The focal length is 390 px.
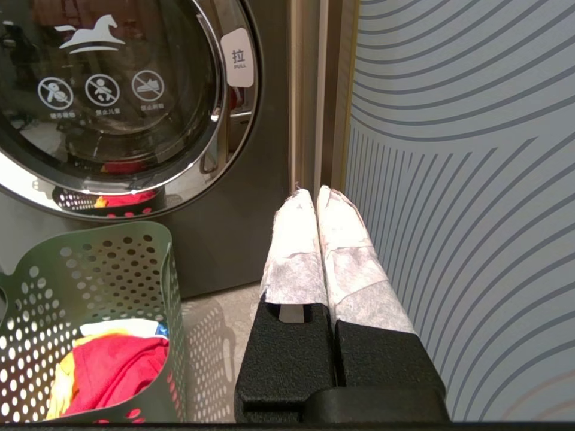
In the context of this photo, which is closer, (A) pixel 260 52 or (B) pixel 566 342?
(B) pixel 566 342

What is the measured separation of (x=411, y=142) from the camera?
289 mm

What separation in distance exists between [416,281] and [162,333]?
0.68 m

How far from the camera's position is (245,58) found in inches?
26.36

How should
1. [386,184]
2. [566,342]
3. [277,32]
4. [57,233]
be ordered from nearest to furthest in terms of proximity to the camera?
1. [566,342]
2. [386,184]
3. [277,32]
4. [57,233]

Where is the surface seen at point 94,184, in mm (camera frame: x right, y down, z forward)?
(-367, -60, 728)

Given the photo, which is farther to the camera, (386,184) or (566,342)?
(386,184)

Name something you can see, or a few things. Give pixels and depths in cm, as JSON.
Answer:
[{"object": "striped panel", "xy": [497, 180], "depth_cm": 22.2}]

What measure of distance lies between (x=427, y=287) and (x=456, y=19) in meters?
0.19

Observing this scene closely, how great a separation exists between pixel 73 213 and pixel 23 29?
327 mm

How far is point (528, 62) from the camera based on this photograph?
19.1cm

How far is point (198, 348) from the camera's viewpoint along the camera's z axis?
854 millimetres

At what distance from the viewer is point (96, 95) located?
64.5 cm

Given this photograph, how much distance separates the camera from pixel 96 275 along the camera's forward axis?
791 millimetres

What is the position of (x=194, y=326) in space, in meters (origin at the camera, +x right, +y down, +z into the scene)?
(-0.218, 0.260, 0.904)

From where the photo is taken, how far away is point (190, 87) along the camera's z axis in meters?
0.68

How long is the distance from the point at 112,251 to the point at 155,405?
0.35m

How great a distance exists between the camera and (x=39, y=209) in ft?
2.40
